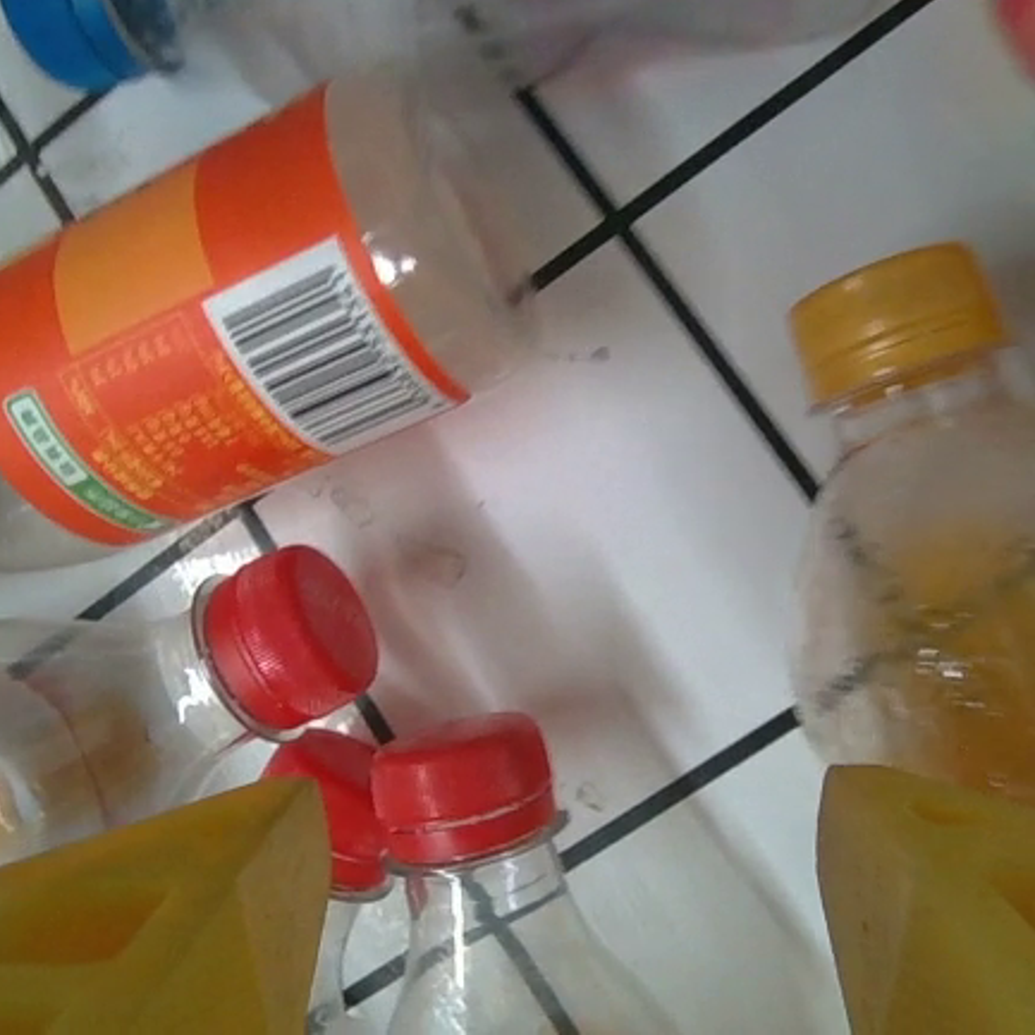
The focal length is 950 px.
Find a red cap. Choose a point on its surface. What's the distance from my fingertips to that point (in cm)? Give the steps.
Where the fingertips would meet: at (567, 819), depth ≈ 9.3 cm
Red cap: at (460, 789), depth ≈ 14.8 cm
Ahead = object depth - fingertip depth = 14.8 - 9.3 = 5.5 cm
Right of the fingertips ≈ -1.6 cm
Down from the fingertips ≈ 1.6 cm
Distance = √(ahead² + right² + down²) = √(5.5² + (-1.6)² + 1.6²) = 5.9 cm
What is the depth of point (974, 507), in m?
0.136
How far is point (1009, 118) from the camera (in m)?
0.177
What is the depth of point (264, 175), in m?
0.139
